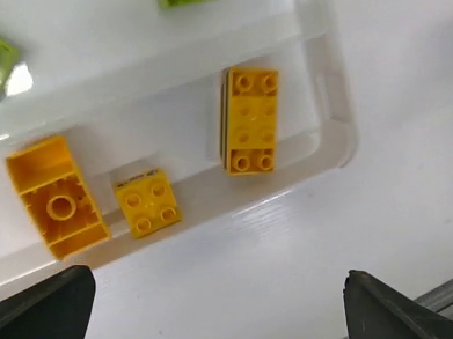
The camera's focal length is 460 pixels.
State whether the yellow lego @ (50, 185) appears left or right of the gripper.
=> left
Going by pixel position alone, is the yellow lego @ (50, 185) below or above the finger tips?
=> above
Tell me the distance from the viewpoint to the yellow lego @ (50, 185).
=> ~9.2 inches
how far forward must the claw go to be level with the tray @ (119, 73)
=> ~6.0 inches
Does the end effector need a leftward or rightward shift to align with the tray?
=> left
